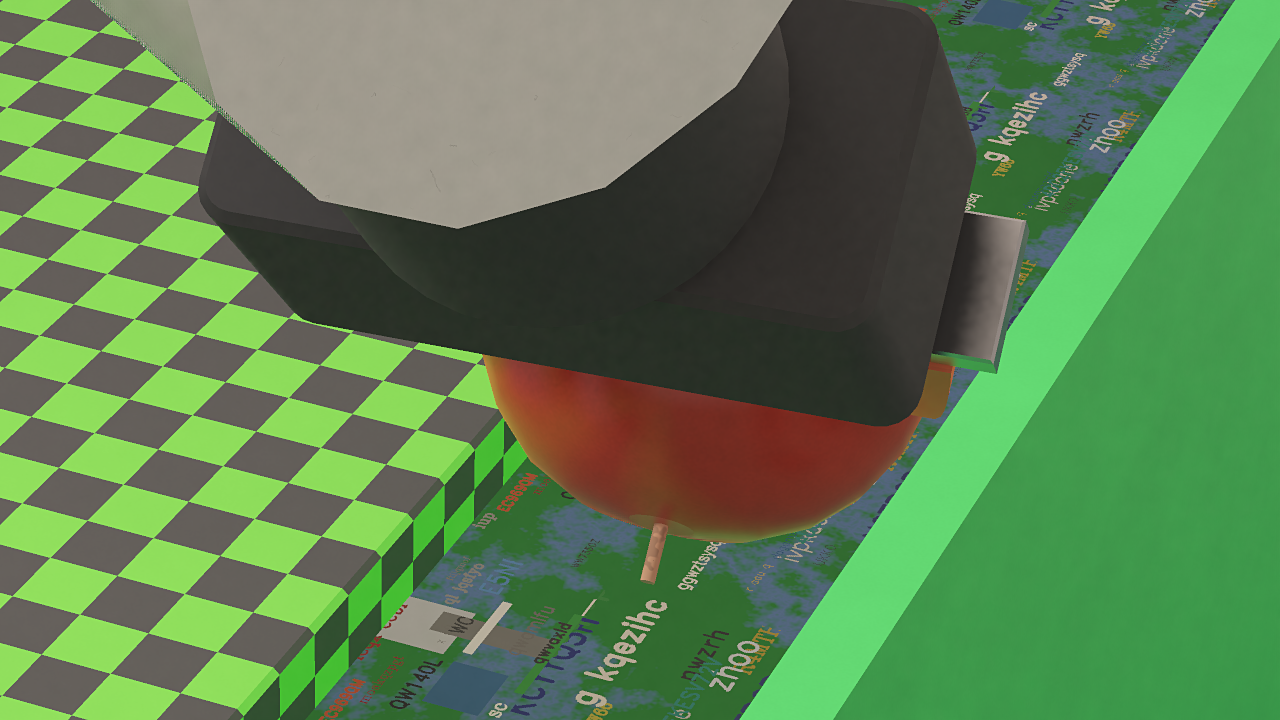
Guess how far the point at (490, 304) is from the lens. Give it in centimeters. Number only. Answer: 59.2
In terms of distance to the camera, which is greater: the point at (1132, 369) or the point at (534, 528)? Answer: point at (534, 528)
Need to know the nearer one: the point at (854, 377) or the point at (376, 137). Answer: point at (376, 137)
Who's closer to the camera, the point at (1241, 659) or the point at (774, 716)? Answer: point at (774, 716)
Compute the norm of the vector from the point at (376, 137) to the point at (534, 528). Give it in centimeters. Number only. Answer: 206.3
